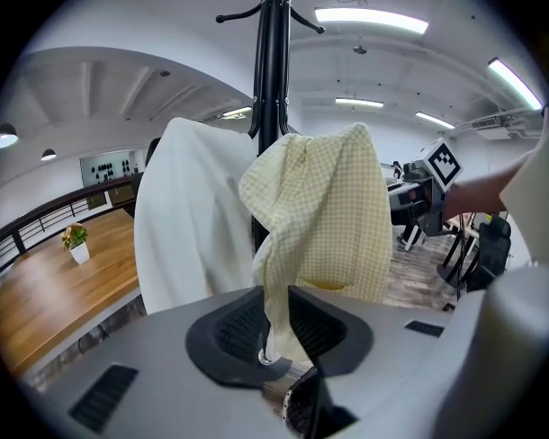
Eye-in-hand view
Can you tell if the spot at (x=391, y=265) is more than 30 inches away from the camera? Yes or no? yes
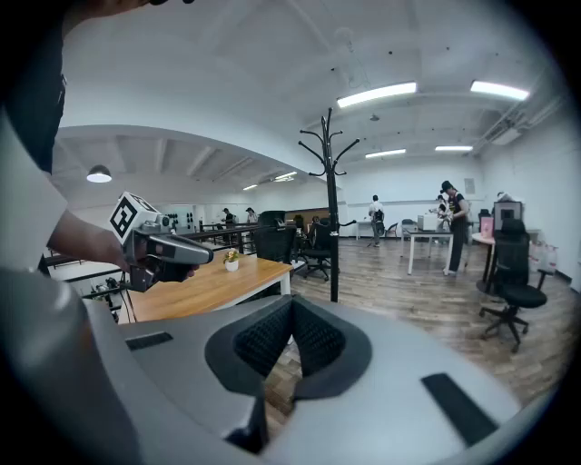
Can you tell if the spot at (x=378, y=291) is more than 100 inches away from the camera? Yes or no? no
